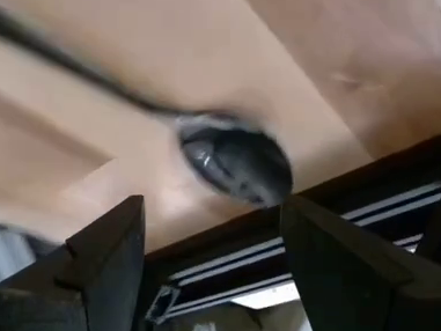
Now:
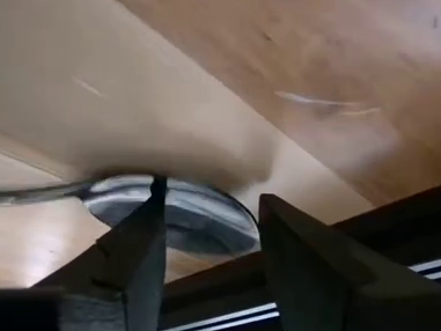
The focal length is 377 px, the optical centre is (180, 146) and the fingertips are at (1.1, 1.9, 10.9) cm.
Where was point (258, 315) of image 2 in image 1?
[274, 249]
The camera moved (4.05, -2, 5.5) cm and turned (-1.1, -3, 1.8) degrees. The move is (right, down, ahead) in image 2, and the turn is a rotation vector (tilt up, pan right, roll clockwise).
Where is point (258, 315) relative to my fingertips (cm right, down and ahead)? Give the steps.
Match in image 1: (274, 249)
Lens distortion: small
Corrected for the turn = (274, 249) rotated by (1.1, 3, -1.8) degrees = (298, 239)
Disparity in y = 239 - 315 = -76 px
Pixels from centre = 239 - 146 = 93 px
Depth = (focal length * move down - pixels from centre * move ahead) / disparity = (377 * (-2) - 93 * 5.5) / (-76) = (-754 - 511.5) / (-76) = -1265.5 / (-76) = 16.7 cm
Right of the camera = (x - centre x) * depth / focal length = (258 - 180) * 16.7 / 377 = 3.5 cm
Down from the camera = (y - centre y) * depth / focal length = (315 - 146) * 16.7 / 377 = 7.5 cm
Offset = (right, down, depth) - fingertips = (3.5, 7.5, 16.7) - (1.1, 1.9, 10.9) = (2.4, 5.6, 5.8) cm
Between the fingers? no
